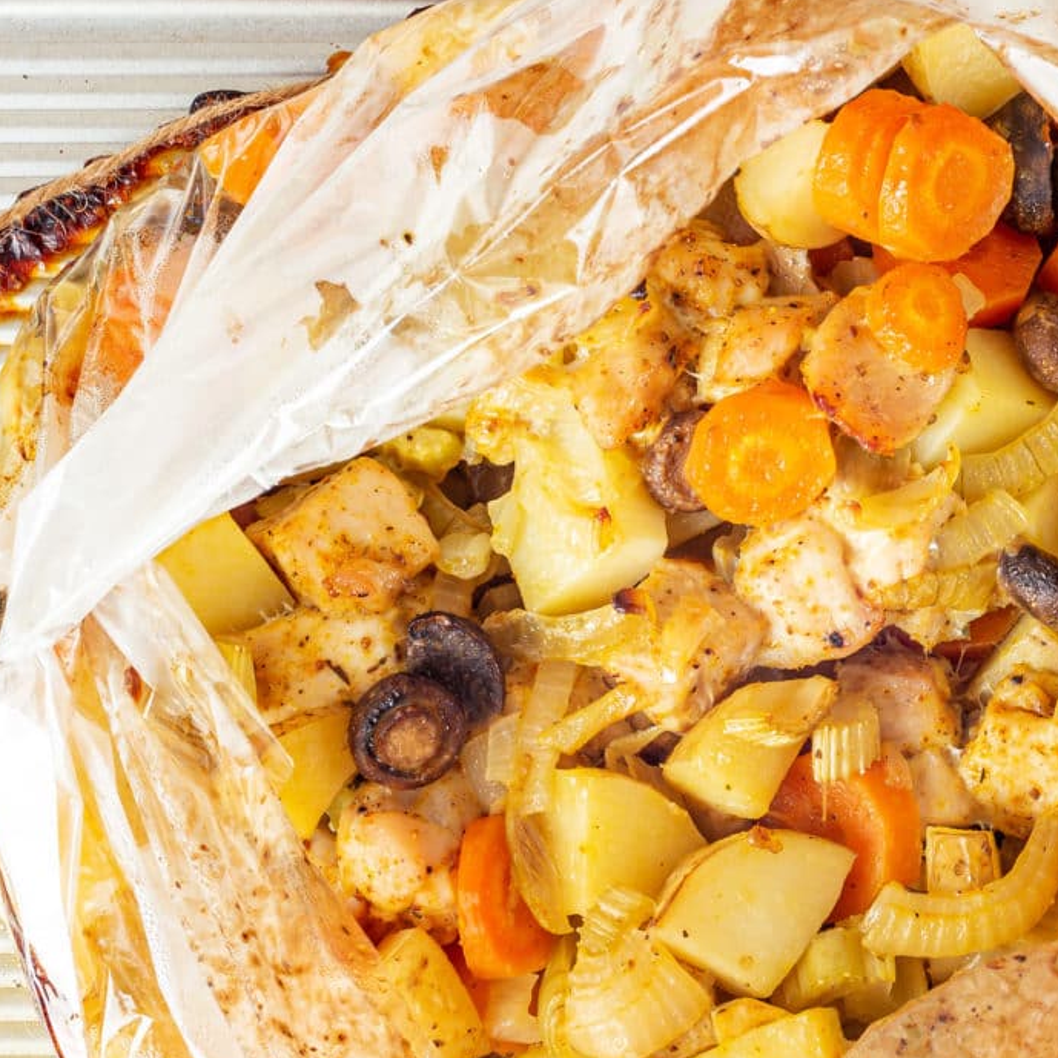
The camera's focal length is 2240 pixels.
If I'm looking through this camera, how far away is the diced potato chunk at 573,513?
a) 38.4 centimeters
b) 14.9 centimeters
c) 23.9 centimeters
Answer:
a
